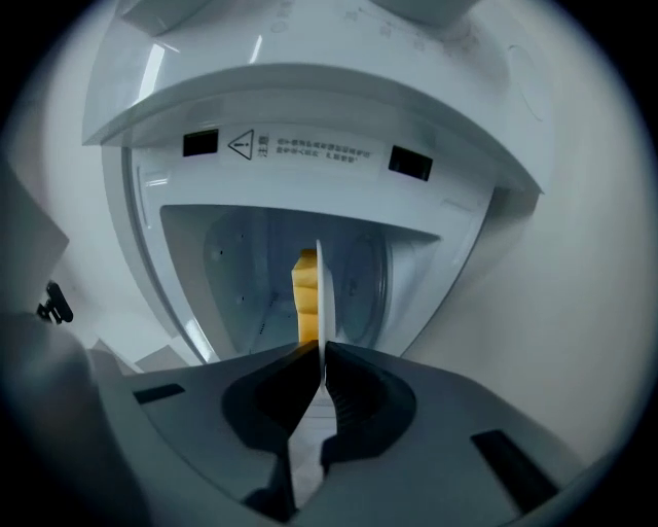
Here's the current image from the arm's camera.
Input: What's the straight distance from the surface at [212, 306] over to the surface at [293, 325]?
Output: ~0.23 m
Input: Can the camera see the white plate right now?
Output: yes
